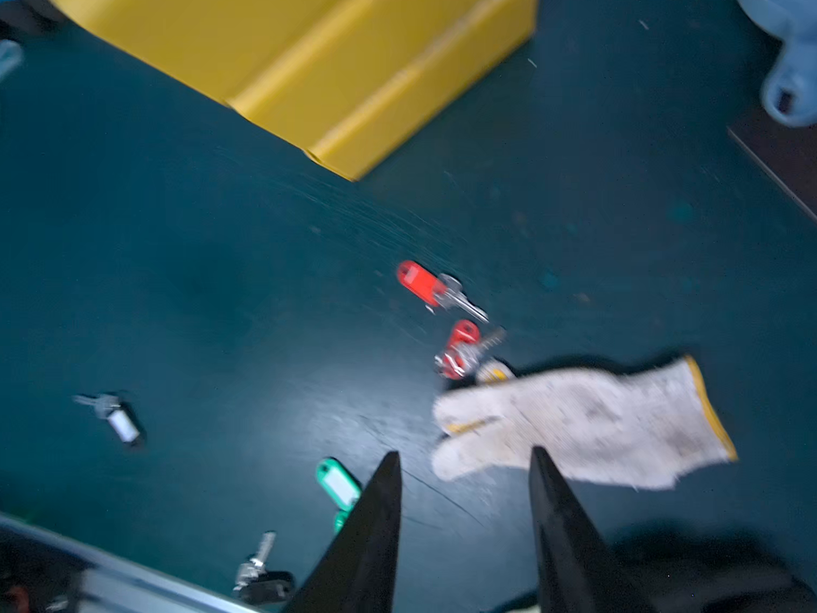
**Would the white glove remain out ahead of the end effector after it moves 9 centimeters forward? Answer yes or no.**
yes

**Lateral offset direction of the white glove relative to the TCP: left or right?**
right

